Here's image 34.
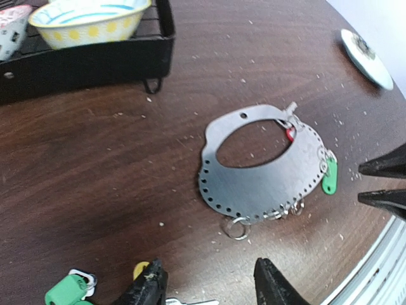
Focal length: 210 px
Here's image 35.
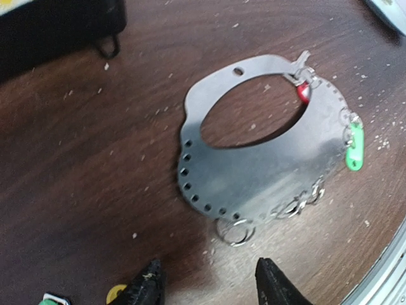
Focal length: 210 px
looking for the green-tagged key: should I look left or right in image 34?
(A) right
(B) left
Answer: (A) right
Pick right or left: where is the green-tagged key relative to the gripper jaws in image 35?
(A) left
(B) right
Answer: (B) right
